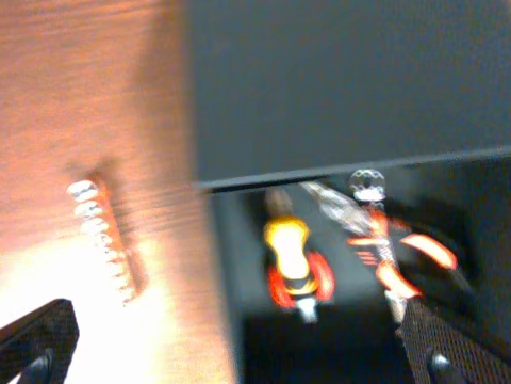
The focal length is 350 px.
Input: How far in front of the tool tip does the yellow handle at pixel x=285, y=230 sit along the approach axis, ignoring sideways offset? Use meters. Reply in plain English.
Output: In the pointing direction, the distance still to close between the jaws and the yellow handle at pixel x=285, y=230 is 0.138 m.
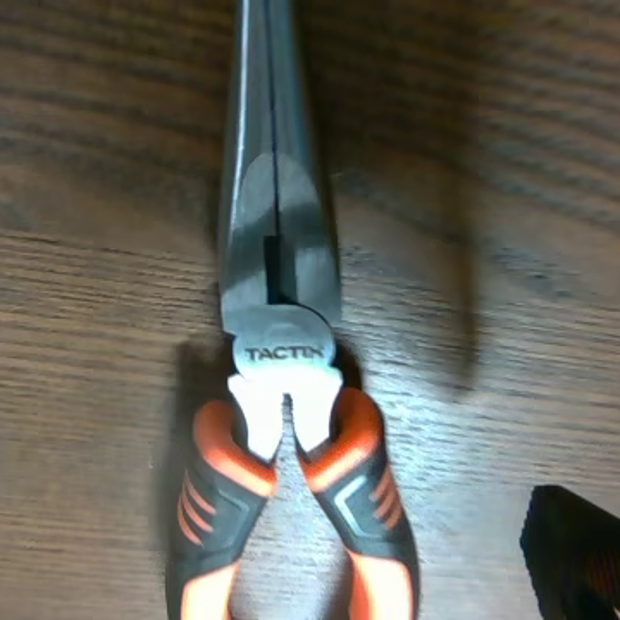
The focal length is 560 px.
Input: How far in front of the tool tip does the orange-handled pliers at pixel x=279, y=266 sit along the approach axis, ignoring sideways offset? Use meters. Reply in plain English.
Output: In the pointing direction, the distance still to close between the jaws and the orange-handled pliers at pixel x=279, y=266 is 0.006 m.
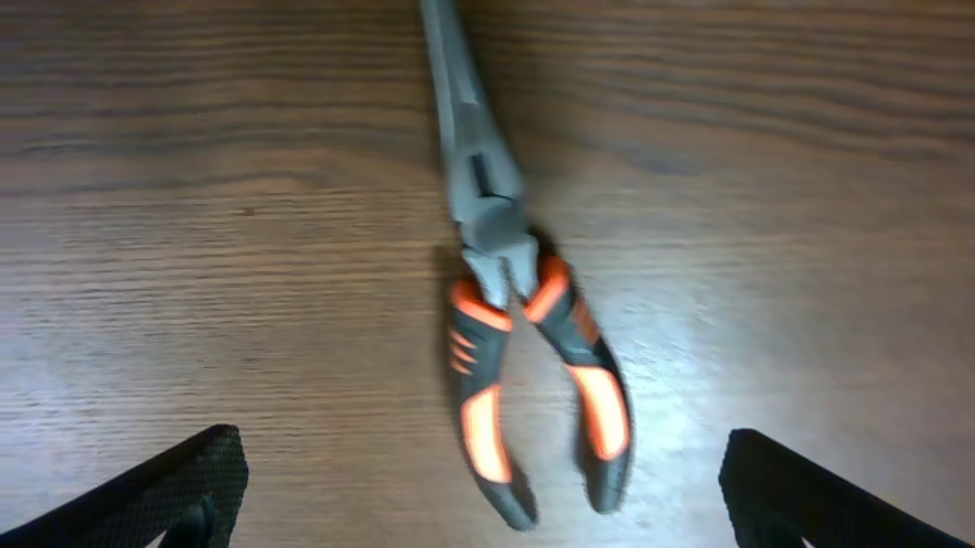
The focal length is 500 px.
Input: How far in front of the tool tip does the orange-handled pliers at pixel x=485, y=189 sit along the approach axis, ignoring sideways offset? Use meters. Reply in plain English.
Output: In the pointing direction, the distance still to close between the jaws and the orange-handled pliers at pixel x=485, y=189 is 0.049 m.
